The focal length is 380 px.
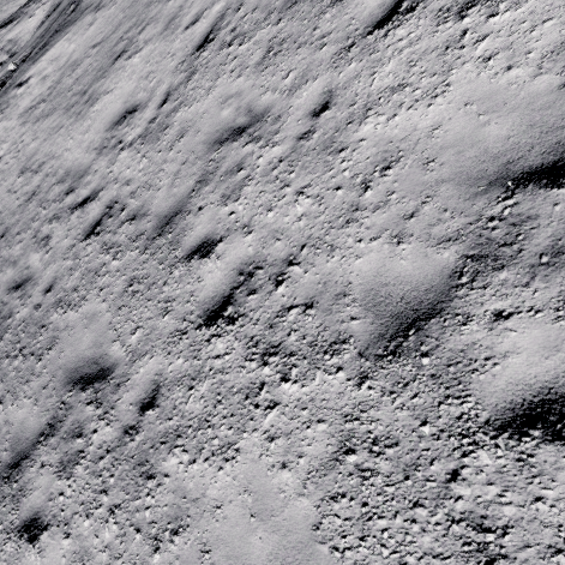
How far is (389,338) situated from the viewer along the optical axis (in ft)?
10.6

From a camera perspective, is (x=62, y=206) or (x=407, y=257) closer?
(x=407, y=257)

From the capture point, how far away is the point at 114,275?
6153 millimetres

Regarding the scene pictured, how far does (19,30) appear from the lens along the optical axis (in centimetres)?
3019

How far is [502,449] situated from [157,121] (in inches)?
296

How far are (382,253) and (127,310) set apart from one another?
3767 millimetres

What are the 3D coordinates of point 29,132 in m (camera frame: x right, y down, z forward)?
(-8.15, -4.79, 12.71)

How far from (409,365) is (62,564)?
449cm

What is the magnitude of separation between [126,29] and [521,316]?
1250 centimetres

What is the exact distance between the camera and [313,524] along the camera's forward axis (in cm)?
294

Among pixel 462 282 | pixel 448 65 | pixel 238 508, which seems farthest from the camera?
pixel 448 65

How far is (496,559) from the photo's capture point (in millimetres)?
2273

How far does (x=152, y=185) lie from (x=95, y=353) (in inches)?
116

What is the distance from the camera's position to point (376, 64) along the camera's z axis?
4.63 meters

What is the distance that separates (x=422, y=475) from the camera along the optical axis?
267 cm

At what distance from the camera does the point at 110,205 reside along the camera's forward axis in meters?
7.26

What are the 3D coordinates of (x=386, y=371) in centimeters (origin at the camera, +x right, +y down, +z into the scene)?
(86, 74, 313)

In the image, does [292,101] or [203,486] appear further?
[292,101]

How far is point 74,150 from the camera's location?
9.55 meters

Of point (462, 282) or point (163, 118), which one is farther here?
point (163, 118)

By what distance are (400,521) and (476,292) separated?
5.89 feet

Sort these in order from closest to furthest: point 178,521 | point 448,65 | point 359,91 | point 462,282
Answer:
point 462,282 < point 178,521 < point 448,65 < point 359,91

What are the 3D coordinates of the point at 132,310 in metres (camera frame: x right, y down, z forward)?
(-2.13, 0.41, 5.47)
